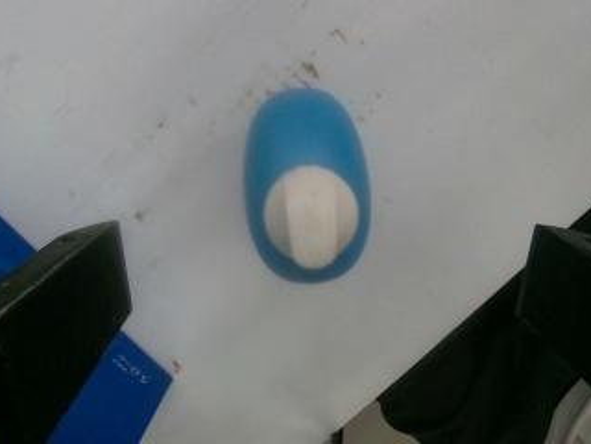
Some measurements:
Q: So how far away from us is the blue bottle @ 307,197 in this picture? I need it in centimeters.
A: approximately 13.3 centimeters
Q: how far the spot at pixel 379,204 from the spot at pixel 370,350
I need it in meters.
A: approximately 0.128 meters
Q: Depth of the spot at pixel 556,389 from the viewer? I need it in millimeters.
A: approximately 439 millimeters
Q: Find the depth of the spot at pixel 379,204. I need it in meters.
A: approximately 0.329 meters
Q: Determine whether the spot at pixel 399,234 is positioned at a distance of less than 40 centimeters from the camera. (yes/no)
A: yes
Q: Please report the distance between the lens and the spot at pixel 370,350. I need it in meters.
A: approximately 0.350 meters
